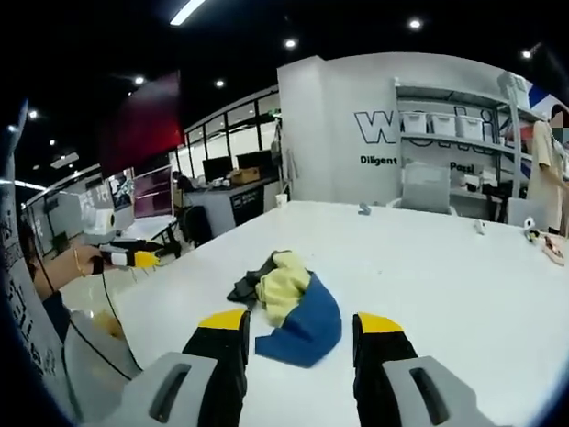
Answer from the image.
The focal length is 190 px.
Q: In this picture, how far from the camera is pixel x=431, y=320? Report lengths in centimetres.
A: Approximately 25.0 centimetres
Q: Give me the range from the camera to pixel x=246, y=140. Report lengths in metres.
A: Approximately 4.051 metres
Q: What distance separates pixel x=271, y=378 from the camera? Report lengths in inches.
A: Approximately 9.1 inches
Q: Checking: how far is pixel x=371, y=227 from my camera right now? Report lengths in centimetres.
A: Approximately 69.2 centimetres
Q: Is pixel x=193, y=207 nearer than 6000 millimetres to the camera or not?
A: Yes
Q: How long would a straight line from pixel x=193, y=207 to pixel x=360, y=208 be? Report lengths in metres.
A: Approximately 2.519 metres
